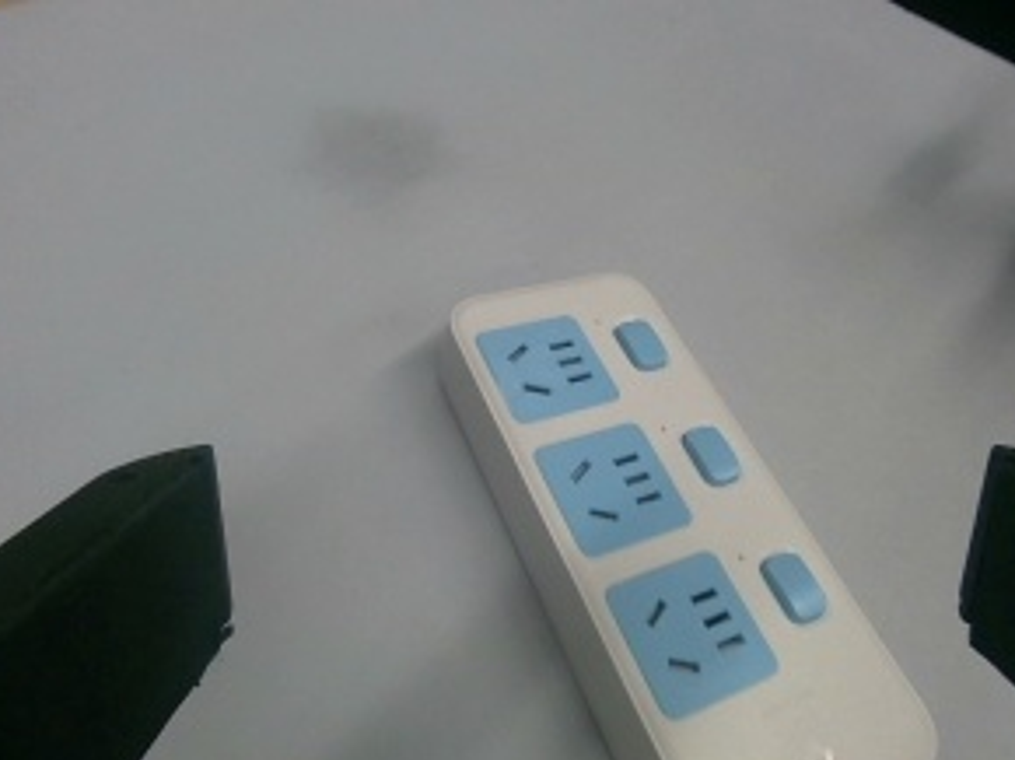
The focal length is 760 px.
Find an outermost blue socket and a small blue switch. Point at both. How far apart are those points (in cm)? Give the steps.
Outermost blue socket: at (701, 656), depth ≈ 18.1 cm
Small blue switch: at (785, 569), depth ≈ 19.9 cm
Difference across the image ≈ 3.2 cm
Depth difference = 19.9 - 18.1 = 1.8 cm
Total distance = √(difference across the image² + depth difference²) = √(3.2² + 1.8²) = 3.7 cm
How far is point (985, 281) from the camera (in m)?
0.345
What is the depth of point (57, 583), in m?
0.061
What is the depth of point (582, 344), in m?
0.232
